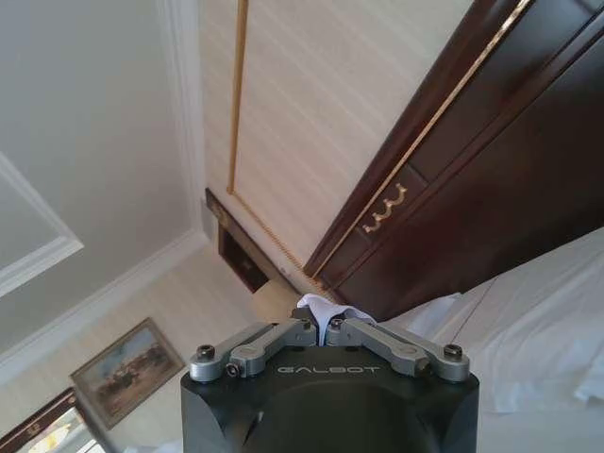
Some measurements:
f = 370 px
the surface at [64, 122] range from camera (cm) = 187
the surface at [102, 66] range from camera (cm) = 178
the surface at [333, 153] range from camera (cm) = 149
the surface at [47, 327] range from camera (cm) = 335
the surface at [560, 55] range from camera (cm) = 71
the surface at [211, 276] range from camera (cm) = 388
